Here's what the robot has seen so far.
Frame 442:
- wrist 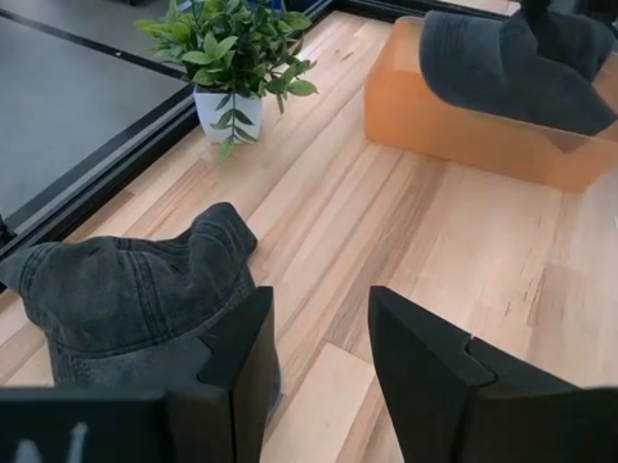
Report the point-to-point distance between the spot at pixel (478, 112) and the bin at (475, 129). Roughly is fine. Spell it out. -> two centimetres
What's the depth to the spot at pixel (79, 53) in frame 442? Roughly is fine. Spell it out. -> two hundred twenty-seven centimetres
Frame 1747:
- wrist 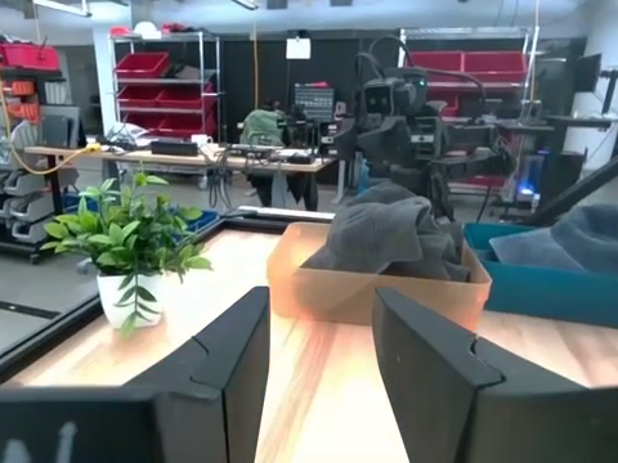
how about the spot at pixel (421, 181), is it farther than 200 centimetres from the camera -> nope
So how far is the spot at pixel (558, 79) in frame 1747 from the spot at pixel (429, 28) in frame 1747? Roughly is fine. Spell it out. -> one hundred twenty-six centimetres
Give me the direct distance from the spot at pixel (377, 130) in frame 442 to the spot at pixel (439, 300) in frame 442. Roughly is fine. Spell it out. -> twenty centimetres
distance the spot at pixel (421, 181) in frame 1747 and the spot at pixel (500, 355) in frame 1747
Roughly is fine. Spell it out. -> sixty-four centimetres
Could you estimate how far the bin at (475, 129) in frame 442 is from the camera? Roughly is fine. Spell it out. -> forty-one centimetres
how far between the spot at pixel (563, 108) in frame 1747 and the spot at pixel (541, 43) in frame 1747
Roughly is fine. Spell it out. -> sixty-nine centimetres
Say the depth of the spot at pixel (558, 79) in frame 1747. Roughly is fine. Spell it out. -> three hundred fifty-three centimetres
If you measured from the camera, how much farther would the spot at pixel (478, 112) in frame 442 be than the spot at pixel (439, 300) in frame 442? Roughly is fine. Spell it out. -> six centimetres
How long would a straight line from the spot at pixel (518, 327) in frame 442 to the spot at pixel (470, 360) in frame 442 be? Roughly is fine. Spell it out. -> thirty-one centimetres
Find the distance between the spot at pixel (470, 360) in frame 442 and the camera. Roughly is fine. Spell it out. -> seven centimetres
